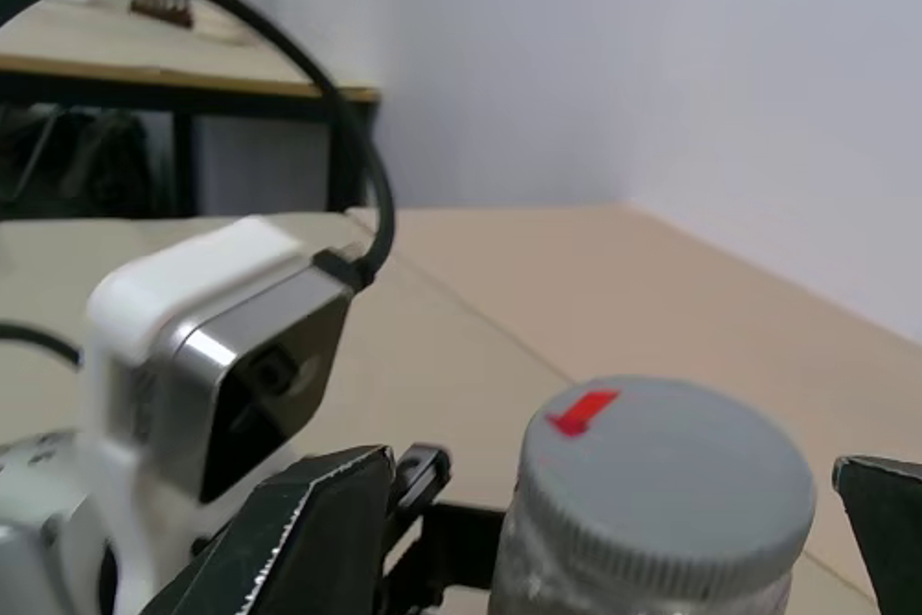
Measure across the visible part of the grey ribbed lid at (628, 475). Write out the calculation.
Physical size ≈ 5.0 cm
Edge pixels: (523, 440), (805, 534)
Size in pixels = √((805 - 523)² + (534 - 440)²) = 297 px
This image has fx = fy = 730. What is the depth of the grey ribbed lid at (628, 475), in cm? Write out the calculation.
Depth = focal length · physical size / size in pixels = 730 · 5.0 / 297 = 12.3 cm
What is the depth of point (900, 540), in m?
0.087
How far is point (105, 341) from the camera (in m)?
0.124
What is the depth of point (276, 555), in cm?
6.6
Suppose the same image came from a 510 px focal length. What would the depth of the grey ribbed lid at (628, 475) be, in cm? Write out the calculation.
Depth = focal length · physical size / size in pixels = 510 · 5.0 / 297 = 8.6 cm
